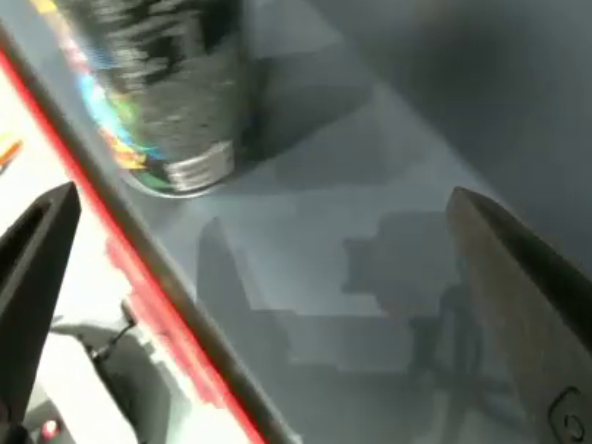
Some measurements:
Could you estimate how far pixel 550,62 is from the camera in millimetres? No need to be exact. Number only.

260

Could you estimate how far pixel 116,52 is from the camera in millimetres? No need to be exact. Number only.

116

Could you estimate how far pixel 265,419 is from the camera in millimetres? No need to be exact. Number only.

203

